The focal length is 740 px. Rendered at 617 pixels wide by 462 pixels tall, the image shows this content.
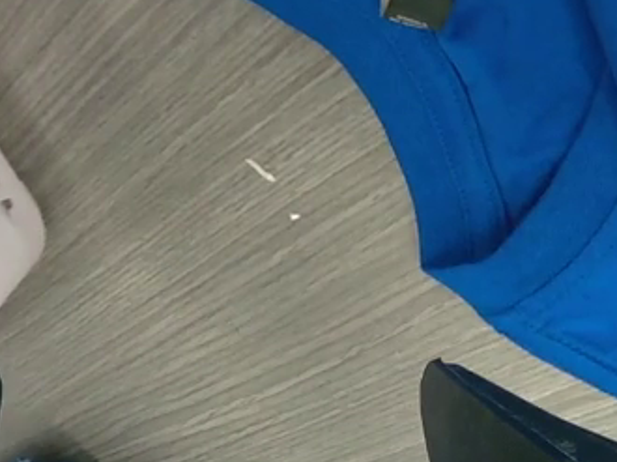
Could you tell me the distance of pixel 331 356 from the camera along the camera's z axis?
0.244m

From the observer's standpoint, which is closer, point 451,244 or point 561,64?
point 561,64

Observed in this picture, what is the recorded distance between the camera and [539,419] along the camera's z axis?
0.107m

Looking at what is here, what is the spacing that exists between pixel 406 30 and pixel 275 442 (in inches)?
5.95

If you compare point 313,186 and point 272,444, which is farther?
point 272,444

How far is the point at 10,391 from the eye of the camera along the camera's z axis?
0.313 metres

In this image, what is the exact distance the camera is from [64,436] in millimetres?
309

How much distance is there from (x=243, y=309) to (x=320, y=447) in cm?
5.7

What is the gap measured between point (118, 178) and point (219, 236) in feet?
0.137

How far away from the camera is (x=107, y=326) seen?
0.908 feet

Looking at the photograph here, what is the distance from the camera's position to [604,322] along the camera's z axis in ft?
0.664

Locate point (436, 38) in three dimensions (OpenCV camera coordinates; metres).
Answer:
(0.032, -0.048, 0.194)

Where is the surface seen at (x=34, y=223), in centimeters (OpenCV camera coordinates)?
(-9.9, -0.3, 25.6)

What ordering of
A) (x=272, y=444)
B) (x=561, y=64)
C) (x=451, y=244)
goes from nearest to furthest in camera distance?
(x=561, y=64) < (x=451, y=244) < (x=272, y=444)

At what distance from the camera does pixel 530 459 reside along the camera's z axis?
100 mm

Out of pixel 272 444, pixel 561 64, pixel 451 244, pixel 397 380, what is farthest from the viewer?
pixel 272 444

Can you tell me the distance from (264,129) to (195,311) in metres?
0.073

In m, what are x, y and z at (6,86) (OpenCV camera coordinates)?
(-0.108, -0.051, 0.254)

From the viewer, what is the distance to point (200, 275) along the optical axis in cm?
25.2

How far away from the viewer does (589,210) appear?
0.195m

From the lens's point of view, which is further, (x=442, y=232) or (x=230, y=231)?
(x=230, y=231)

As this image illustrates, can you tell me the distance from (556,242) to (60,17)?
0.167m

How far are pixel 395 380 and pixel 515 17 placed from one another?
0.114 metres
